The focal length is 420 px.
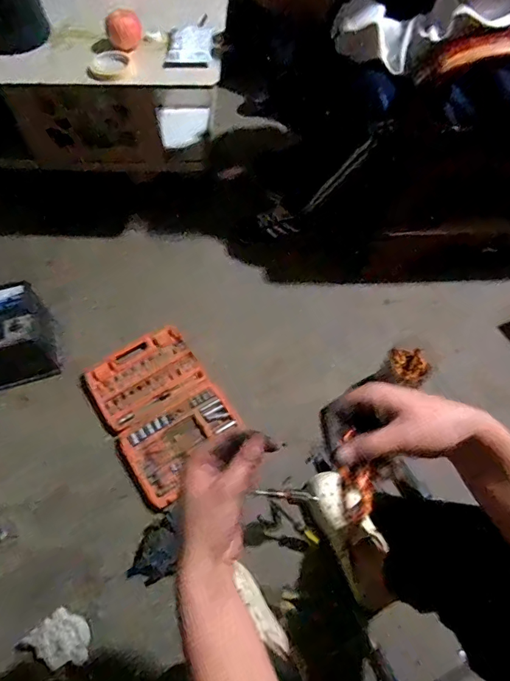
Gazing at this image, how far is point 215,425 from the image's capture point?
970 millimetres

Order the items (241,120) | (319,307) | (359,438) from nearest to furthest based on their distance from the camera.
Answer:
(359,438) → (319,307) → (241,120)

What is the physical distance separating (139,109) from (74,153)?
234 mm

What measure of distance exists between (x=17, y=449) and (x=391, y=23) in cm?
121.9

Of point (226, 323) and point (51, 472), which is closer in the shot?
point (51, 472)

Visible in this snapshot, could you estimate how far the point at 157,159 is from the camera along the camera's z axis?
4.155 feet

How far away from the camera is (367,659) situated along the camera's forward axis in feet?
2.54

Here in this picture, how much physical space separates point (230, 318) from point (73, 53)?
714mm

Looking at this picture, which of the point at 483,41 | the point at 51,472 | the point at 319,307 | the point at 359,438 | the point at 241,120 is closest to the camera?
the point at 359,438

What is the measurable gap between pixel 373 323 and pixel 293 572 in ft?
2.19

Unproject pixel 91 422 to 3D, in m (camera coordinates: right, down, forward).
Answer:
(-0.413, 0.207, 1.059)

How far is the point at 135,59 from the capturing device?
908 mm

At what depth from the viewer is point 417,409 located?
34.2 cm

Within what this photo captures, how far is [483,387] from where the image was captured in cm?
113.4

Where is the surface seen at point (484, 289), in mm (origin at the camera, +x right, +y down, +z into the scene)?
(650, -145, 1184)

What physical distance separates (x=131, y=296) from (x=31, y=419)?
0.42 meters

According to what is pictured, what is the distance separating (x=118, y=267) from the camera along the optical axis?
4.060 feet

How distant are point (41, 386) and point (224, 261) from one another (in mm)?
600

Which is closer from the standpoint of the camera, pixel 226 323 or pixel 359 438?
pixel 359 438

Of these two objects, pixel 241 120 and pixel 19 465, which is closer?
pixel 19 465

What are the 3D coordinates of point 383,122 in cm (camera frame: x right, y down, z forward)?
(26.4, -44.9, 86.1)

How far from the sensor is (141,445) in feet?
3.11

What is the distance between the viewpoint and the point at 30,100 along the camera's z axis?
3.656 ft
